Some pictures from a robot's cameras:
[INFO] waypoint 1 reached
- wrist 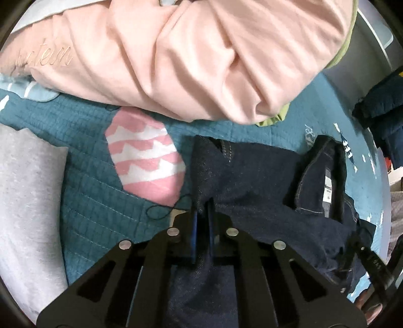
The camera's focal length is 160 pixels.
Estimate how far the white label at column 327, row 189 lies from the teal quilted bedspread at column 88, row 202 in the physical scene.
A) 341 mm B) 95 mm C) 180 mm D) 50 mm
A
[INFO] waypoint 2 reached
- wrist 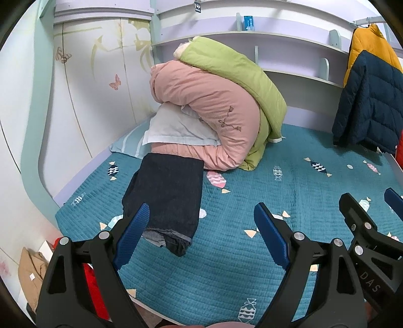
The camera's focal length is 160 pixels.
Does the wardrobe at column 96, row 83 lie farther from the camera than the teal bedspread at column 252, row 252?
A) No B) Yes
B
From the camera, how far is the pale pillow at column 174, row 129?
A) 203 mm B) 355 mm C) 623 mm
C
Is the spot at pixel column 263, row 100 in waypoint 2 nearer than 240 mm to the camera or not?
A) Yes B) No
B
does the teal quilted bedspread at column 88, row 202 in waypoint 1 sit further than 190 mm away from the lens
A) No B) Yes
A
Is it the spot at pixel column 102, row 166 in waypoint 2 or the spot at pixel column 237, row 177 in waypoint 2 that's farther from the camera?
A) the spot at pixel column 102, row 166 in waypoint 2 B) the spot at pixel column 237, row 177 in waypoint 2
A
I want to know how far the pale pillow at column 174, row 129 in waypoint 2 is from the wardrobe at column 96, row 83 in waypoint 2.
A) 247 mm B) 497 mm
B
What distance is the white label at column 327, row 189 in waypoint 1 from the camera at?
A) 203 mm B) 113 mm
A
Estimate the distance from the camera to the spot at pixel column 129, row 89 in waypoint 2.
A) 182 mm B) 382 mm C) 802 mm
C
